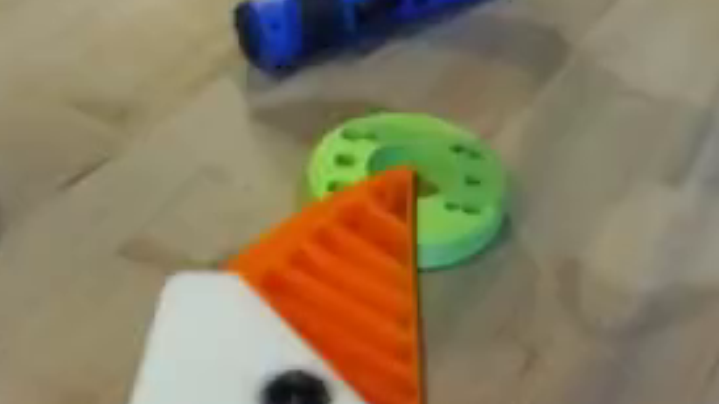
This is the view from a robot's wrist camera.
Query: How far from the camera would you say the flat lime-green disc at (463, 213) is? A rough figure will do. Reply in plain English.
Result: The depth of the flat lime-green disc at (463, 213) is 40 cm.
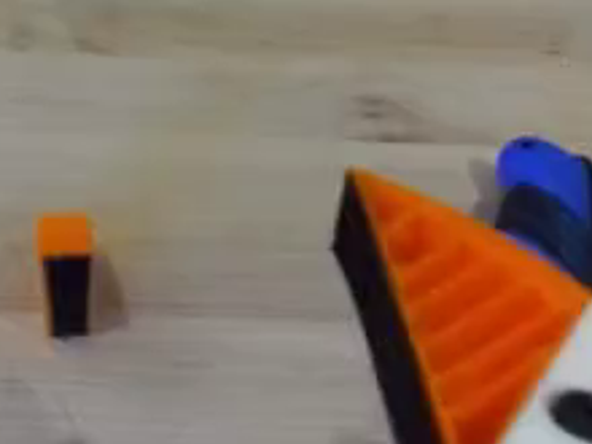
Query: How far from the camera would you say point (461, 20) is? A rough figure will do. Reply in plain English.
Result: The depth of point (461, 20) is 53 cm.
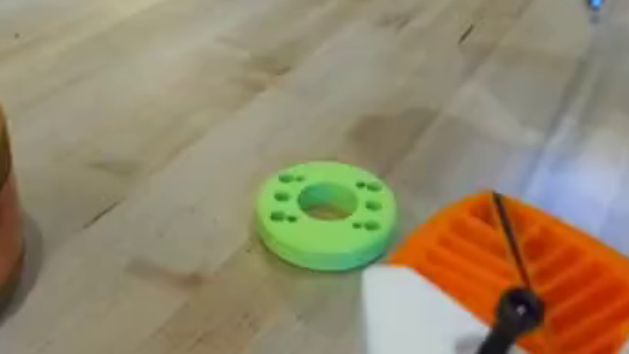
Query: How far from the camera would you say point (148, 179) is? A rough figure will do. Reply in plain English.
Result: The depth of point (148, 179) is 46 cm.
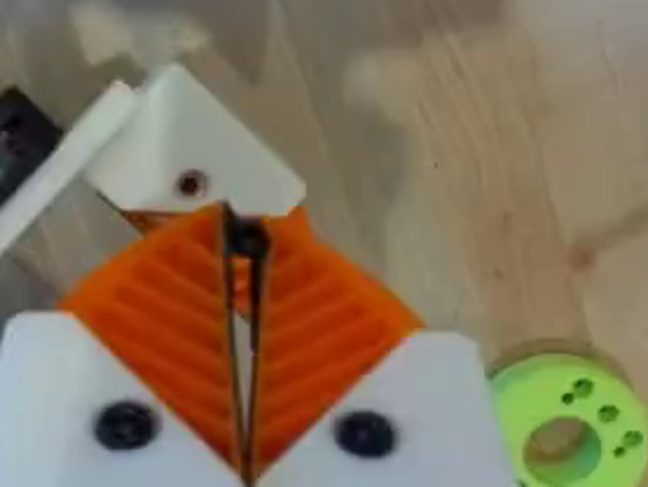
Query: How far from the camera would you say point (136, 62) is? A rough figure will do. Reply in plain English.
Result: The depth of point (136, 62) is 38 cm.
